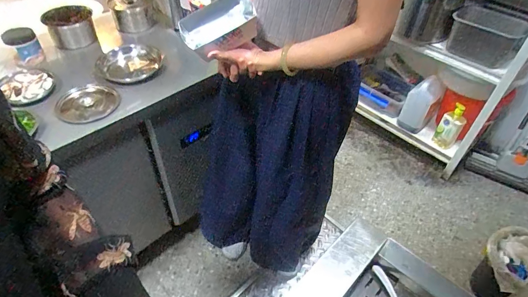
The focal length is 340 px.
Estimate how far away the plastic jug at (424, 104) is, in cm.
173.6
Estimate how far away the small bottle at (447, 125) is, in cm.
165.8
